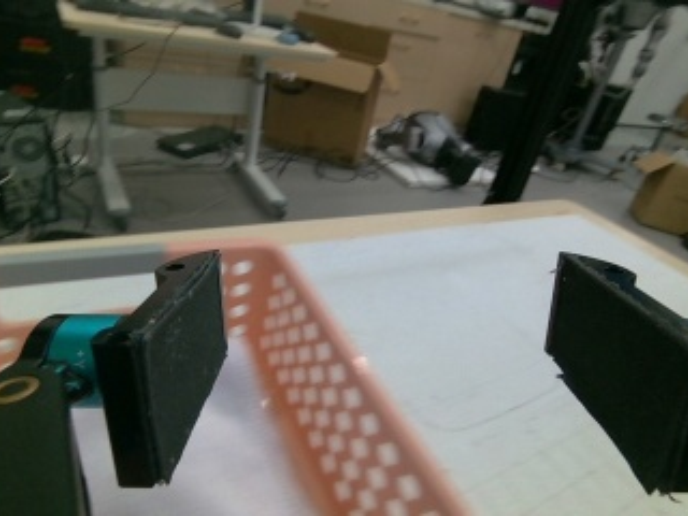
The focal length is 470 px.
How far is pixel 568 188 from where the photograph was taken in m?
2.918

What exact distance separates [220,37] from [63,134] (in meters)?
1.051

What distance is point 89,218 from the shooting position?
1.572 m

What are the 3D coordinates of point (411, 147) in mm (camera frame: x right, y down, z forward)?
(374, -611, 2576)

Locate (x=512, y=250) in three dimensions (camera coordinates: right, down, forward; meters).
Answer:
(0.193, -0.009, 0.534)

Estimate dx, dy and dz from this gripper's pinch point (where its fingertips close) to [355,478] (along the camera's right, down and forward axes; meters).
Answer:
(-0.004, 0.094, 0.100)

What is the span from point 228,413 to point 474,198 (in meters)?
2.345

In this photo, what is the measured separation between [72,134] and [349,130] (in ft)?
4.167

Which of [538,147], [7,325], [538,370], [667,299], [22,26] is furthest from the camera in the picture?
[22,26]

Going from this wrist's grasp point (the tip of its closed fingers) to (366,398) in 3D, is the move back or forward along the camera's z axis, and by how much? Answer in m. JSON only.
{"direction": "forward", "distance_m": 0.094}

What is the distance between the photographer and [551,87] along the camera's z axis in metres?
1.351

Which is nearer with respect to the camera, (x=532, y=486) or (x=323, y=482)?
(x=323, y=482)

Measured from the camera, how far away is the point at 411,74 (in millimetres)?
2899

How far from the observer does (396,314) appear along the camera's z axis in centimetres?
38.7

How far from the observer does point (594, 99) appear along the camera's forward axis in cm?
334.8

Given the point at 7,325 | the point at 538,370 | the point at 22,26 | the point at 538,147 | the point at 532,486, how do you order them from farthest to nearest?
the point at 22,26 → the point at 538,147 → the point at 538,370 → the point at 532,486 → the point at 7,325

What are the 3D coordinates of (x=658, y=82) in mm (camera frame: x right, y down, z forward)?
(2571, -1430, 3783)

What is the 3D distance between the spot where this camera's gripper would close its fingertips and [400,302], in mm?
295

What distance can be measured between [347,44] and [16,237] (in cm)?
173.1

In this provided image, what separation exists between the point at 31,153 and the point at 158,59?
715mm

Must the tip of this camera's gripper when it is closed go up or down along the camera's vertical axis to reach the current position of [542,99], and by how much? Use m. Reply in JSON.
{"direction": "up", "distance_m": 0.473}

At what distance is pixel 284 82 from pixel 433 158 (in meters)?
0.887

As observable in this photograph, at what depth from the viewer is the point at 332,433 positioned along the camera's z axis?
0.758 feet

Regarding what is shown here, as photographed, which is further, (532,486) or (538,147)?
(538,147)

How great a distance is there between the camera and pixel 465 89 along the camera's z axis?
3201mm

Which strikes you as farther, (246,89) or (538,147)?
(246,89)

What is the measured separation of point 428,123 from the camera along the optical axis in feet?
8.493
